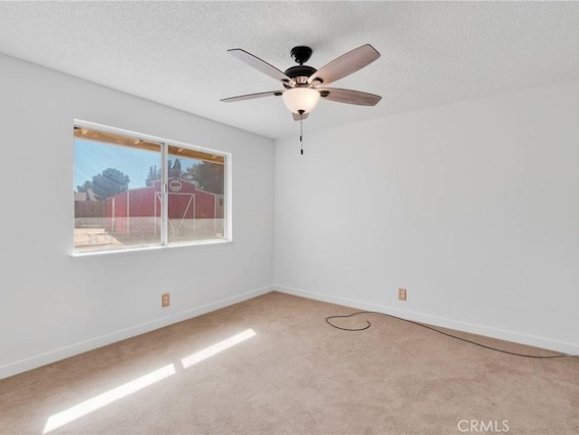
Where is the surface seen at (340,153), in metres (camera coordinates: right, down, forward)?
(0.66, -0.83, 3.94)

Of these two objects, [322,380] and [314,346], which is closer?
[322,380]

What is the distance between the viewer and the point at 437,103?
311cm

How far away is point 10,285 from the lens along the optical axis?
2182mm

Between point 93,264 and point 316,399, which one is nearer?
point 316,399

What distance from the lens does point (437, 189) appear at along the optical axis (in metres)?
3.25

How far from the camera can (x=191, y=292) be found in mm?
3448

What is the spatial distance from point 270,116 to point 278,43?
1.48 metres

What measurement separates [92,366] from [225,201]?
2262mm

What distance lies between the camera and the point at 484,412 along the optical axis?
183cm

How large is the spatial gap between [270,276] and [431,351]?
2.48 meters

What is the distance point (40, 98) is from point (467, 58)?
10.5 feet

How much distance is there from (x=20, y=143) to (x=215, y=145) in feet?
6.10

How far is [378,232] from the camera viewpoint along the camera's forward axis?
3.66 m

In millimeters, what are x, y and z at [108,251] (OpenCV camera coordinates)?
(-1674, 310, 2797)

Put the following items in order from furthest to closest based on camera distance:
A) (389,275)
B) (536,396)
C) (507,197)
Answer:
(389,275)
(507,197)
(536,396)

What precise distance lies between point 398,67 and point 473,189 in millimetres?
1503

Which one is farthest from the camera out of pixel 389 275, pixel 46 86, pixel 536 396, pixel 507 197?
pixel 389 275

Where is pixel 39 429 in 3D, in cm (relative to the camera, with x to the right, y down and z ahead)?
(-136, 115, 165)

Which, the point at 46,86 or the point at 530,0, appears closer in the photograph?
the point at 530,0

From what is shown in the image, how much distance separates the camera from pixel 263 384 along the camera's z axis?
2114 millimetres

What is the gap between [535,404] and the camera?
190 centimetres

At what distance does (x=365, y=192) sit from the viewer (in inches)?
147
